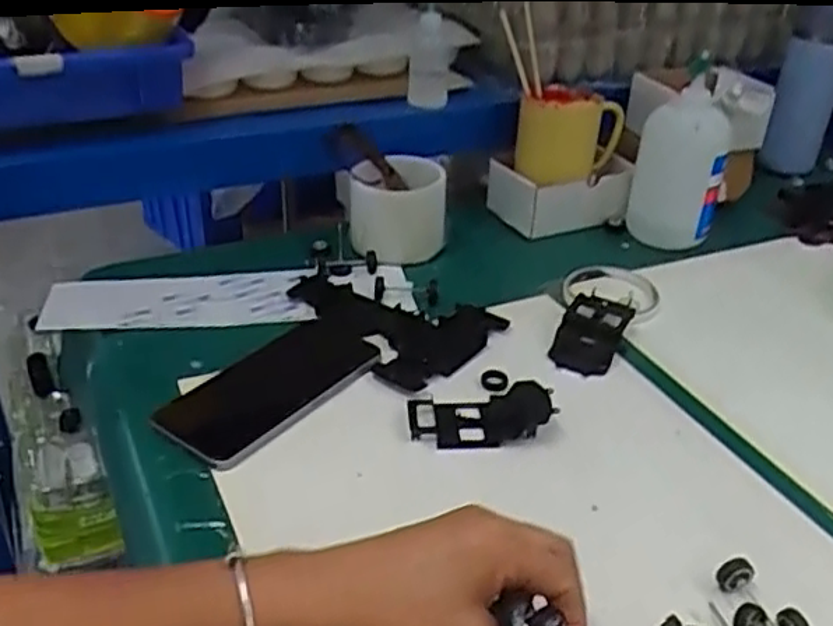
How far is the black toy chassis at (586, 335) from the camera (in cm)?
63.6
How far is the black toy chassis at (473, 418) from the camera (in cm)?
55.4
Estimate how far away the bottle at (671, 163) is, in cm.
75.2
